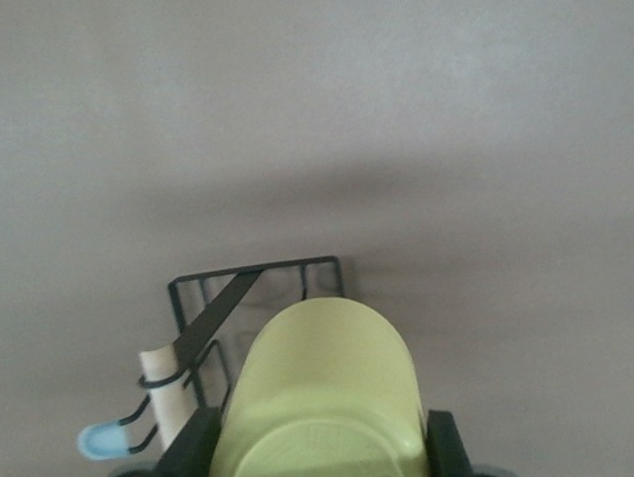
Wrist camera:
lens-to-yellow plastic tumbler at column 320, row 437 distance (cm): 12.3
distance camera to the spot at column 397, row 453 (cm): 12.3
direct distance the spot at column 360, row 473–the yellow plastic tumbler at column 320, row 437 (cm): 1.3
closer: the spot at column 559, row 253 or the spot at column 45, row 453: spot at column 559, row 253
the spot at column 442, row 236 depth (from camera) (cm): 37.2
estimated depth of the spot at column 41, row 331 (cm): 43.2
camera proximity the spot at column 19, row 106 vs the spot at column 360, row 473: spot at column 360, row 473
